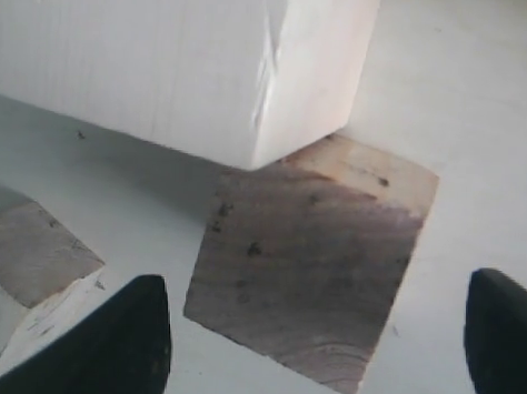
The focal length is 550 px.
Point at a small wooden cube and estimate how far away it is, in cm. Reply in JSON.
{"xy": [310, 236], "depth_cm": 12.6}
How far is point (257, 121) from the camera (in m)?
0.095
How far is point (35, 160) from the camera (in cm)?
20.8
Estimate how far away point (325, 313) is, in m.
0.128
